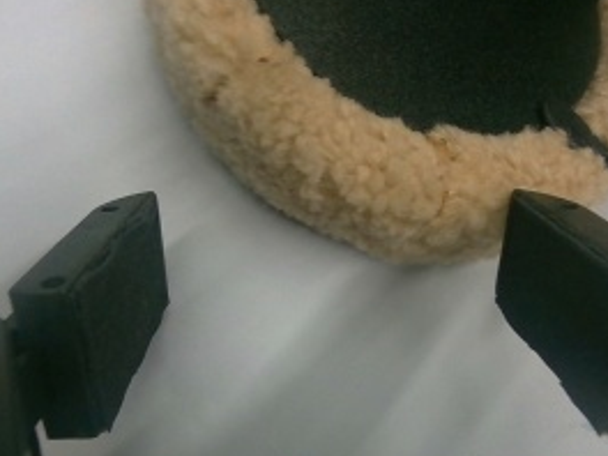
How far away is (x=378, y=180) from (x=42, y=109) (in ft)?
0.26

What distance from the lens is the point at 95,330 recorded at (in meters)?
0.07

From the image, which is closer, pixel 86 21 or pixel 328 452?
pixel 328 452

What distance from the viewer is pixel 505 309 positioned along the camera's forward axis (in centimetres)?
9.6

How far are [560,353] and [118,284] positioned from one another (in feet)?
0.24

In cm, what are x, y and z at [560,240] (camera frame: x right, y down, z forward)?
(4.1, 0.2, 7.9)

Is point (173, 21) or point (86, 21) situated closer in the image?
point (173, 21)

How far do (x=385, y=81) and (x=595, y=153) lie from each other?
0.159 ft

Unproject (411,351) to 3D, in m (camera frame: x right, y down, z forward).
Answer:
(0.025, 0.029, 0.115)

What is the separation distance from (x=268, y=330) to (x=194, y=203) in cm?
3.4

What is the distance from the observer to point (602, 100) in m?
0.12

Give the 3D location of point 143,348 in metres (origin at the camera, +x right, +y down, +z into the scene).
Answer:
(-0.029, 0.022, 0.090)

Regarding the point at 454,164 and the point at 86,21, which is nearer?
the point at 454,164

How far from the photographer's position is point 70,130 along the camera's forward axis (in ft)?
0.38

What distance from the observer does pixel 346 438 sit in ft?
0.34

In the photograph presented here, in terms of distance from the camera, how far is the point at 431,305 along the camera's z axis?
12.0 cm

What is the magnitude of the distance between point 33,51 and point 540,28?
4.78 inches

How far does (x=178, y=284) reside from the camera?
4.27 inches

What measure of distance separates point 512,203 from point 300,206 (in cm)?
4.2

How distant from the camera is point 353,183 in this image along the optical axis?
9.6 cm

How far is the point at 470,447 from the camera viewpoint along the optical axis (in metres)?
0.11
